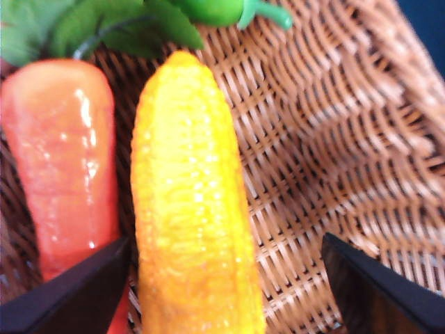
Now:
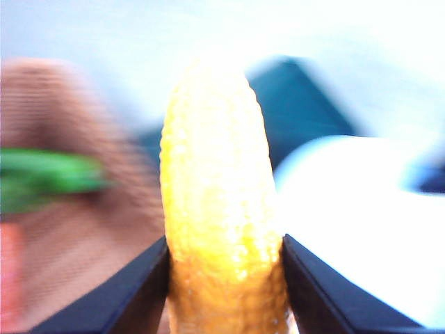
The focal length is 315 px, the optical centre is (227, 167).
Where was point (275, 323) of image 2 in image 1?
moved
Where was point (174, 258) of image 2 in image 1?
moved
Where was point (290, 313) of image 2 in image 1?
moved
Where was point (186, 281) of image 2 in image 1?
moved
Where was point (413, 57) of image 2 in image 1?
out of view
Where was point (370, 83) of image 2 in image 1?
out of view
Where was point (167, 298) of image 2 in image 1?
on the gripper
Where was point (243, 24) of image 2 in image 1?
out of view
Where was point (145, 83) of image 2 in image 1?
out of view
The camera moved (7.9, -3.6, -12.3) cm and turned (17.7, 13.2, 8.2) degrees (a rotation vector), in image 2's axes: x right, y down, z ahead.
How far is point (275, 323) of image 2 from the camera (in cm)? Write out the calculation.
In image 1: it moved, so can't triangulate
Depth ≈ 9.6 cm
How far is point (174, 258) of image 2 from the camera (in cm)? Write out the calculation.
In image 1: it moved, so can't triangulate
Depth ≈ 10.2 cm
